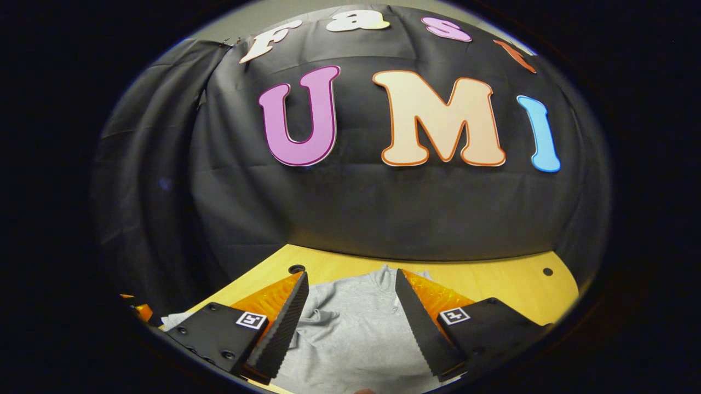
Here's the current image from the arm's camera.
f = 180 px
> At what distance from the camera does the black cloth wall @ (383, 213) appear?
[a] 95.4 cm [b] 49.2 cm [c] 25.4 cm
b
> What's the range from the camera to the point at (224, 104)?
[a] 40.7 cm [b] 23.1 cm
a
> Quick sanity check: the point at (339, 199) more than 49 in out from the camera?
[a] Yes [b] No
b
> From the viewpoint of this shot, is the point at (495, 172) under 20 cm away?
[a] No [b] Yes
a
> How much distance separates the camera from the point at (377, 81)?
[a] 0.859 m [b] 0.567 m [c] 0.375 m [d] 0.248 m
c
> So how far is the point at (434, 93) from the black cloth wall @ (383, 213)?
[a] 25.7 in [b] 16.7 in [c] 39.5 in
b
